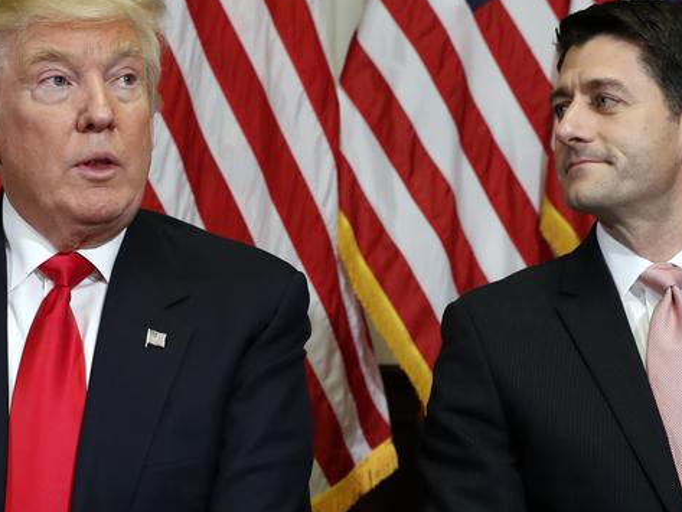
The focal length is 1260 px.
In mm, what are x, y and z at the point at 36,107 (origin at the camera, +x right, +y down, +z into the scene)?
(-527, -257, 2181)

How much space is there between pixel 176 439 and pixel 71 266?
355 mm

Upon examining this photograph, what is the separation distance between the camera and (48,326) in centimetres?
214

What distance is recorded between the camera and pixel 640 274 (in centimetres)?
241

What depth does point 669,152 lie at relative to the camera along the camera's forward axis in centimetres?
247

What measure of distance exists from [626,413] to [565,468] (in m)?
0.15

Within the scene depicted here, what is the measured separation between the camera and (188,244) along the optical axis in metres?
2.40

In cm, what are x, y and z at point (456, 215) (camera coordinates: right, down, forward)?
(31, -11, 336)

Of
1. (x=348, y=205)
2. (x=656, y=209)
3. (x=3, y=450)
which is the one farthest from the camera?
(x=348, y=205)

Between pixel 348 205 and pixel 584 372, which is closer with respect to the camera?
pixel 584 372

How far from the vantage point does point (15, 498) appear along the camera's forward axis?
2.04 metres

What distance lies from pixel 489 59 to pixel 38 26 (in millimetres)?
1510

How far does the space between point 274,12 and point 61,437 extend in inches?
65.2

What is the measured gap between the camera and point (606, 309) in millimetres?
2366

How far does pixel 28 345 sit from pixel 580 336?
996mm

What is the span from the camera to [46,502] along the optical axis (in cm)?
205

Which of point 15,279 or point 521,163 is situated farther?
point 521,163

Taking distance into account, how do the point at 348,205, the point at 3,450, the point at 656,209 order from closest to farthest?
the point at 3,450, the point at 656,209, the point at 348,205

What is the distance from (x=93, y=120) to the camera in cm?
216

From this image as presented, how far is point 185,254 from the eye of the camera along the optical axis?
7.76 ft

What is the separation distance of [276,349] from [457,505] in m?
0.44

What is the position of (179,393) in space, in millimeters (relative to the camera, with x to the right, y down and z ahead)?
(-276, 234, 2153)

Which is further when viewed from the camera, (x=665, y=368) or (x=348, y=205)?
(x=348, y=205)
